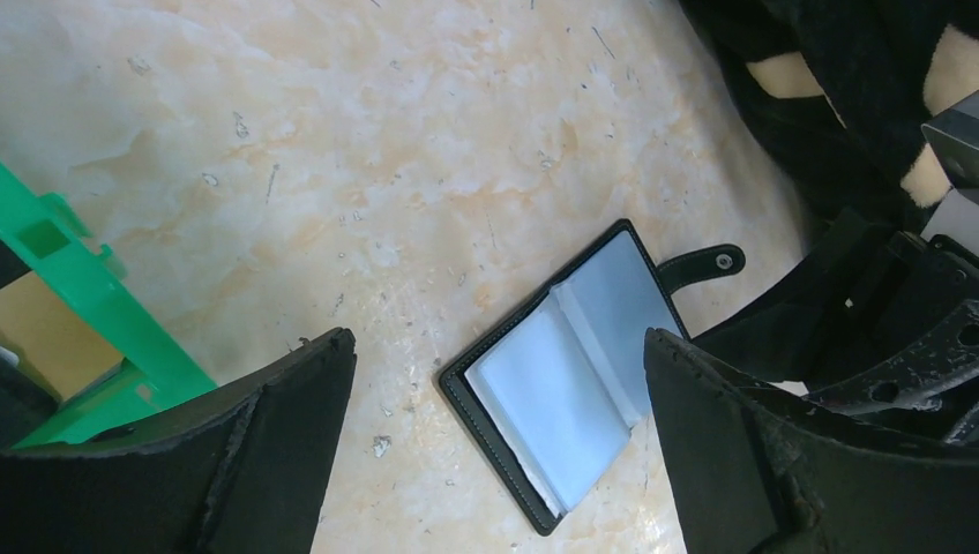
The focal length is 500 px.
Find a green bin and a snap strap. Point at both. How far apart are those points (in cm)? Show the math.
Green bin: pixel (104, 312), depth ~ 11.4 cm
Snap strap: pixel (704, 263), depth ~ 31.0 cm
Difference in the image plane ~ 22.0 cm
Depth difference = 31.0 - 11.4 = 19.6 cm
Straight-line distance = sqrt(difference in the image plane**2 + depth difference**2) = sqrt(22.0**2 + 19.6**2) = 29.5 cm
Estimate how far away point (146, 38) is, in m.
0.185
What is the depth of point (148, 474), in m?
0.062
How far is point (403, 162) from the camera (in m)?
0.236
